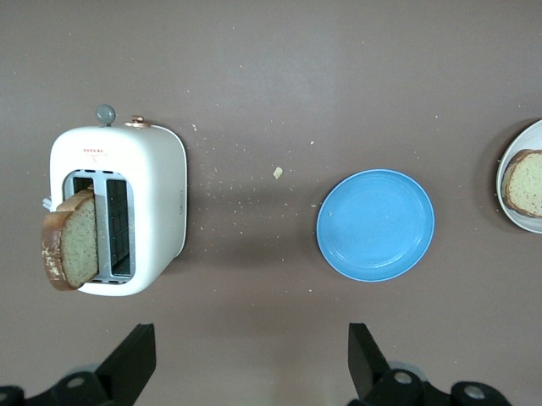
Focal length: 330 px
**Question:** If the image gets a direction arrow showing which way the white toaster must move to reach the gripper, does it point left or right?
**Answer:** right

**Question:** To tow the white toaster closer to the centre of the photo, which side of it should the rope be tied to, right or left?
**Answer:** right

